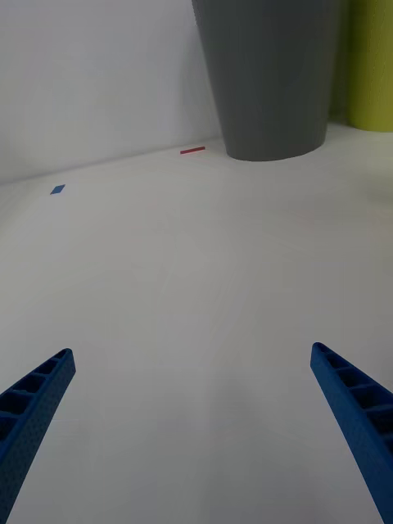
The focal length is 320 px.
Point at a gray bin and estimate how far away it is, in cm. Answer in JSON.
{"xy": [270, 79], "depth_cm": 40.2}
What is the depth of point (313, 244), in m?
0.285
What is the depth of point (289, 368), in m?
0.190
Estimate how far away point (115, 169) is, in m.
0.576
